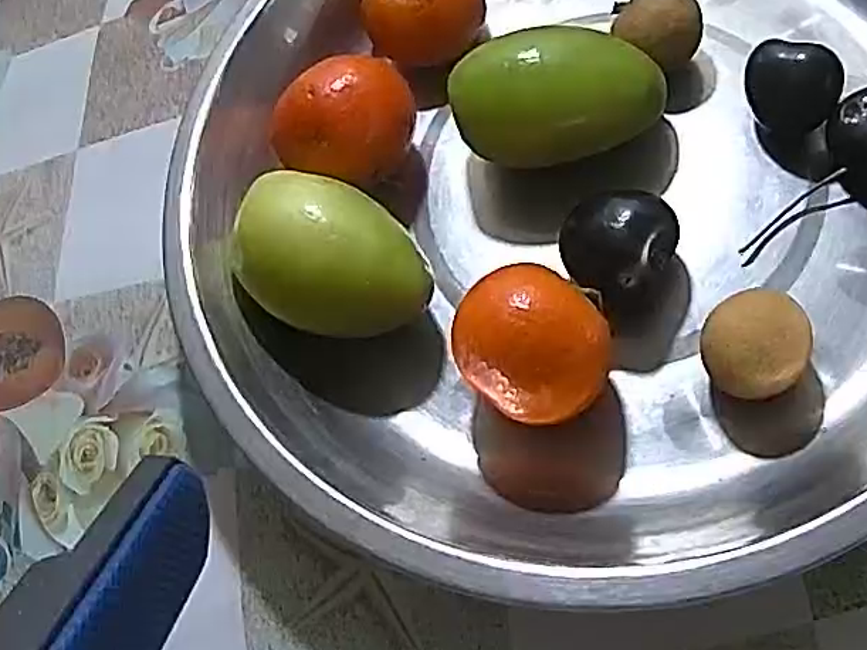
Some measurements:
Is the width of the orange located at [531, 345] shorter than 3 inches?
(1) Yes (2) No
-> (1)
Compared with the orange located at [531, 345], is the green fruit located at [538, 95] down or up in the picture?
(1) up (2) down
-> (1)
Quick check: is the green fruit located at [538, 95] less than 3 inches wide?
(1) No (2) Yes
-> (2)
